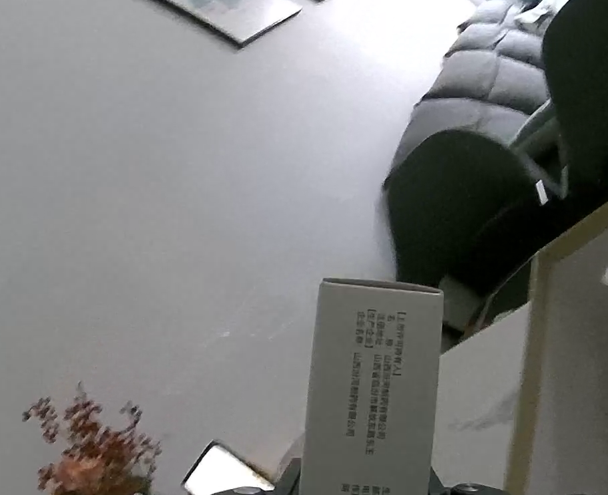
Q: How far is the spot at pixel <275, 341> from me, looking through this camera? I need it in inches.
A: 40.9
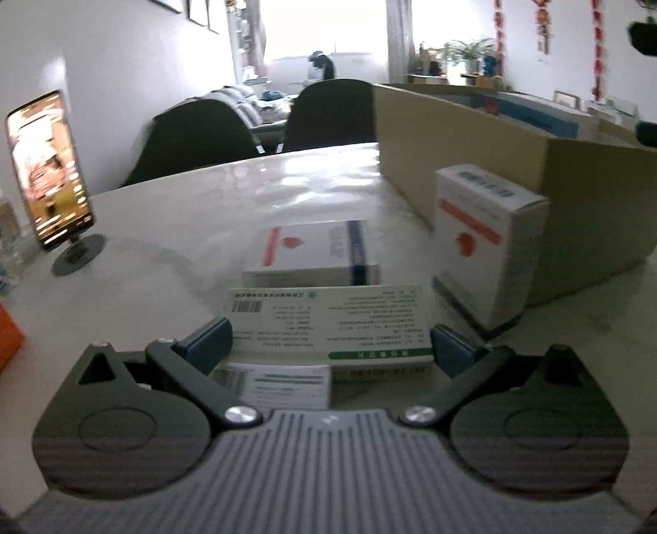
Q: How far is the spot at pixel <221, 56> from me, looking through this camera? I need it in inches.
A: 98.2
